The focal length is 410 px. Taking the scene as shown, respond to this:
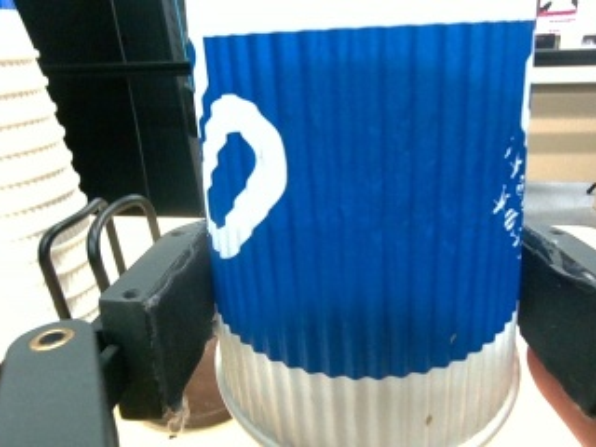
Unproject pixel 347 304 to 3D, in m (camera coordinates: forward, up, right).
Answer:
(0.064, -0.013, 0.008)

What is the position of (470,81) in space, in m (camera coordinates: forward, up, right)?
(0.054, 0.020, 0.024)

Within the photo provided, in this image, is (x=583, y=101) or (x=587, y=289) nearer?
(x=587, y=289)

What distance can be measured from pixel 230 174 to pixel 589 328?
2.61 inches

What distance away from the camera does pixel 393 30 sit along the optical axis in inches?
2.02

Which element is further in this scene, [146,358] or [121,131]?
[121,131]

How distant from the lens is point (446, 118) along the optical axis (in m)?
0.055

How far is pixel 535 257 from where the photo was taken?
3.08 inches

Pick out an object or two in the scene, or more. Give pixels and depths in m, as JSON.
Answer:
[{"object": "ribbed paper cup", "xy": [367, 231], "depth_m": 0.060}]

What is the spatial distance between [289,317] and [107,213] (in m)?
0.213

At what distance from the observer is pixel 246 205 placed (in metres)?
0.066

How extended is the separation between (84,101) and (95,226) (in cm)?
127.4

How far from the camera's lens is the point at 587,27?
146.7 centimetres

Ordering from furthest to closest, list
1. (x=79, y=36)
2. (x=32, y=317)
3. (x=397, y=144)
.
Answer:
1. (x=79, y=36)
2. (x=32, y=317)
3. (x=397, y=144)

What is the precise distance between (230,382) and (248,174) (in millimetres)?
46

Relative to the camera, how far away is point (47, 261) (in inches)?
9.59

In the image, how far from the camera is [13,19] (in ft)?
0.744

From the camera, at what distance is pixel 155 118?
1418 millimetres
